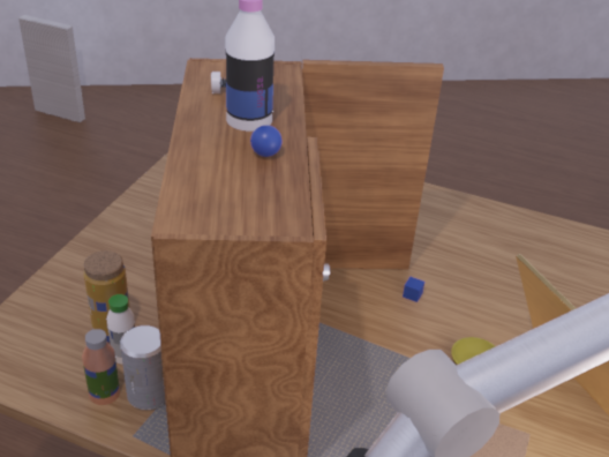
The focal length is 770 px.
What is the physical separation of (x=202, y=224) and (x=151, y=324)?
0.52m

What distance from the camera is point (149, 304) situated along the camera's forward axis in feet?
4.49

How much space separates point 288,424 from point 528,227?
80.4 cm

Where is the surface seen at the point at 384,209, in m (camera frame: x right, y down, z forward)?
(0.144, -0.034, 1.393)

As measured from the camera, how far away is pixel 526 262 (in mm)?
1186

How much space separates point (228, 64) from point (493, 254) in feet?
2.51

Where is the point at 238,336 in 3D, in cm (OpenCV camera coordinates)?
(-8.1, 13.1, 93.3)

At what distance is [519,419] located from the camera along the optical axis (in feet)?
3.95

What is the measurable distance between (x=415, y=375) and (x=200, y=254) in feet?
1.11

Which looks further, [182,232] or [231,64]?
[231,64]

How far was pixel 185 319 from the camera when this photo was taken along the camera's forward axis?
91.3cm

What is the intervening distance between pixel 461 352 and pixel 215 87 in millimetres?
604

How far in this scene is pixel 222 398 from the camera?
1000mm

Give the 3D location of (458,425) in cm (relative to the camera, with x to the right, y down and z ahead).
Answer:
(11.3, 14.5, 56.7)

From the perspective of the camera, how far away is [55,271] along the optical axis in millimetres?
1425

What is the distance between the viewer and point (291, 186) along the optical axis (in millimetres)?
936

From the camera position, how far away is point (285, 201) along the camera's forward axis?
910 millimetres

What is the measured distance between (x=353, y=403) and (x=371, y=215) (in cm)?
35.6

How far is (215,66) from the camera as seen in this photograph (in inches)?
46.90
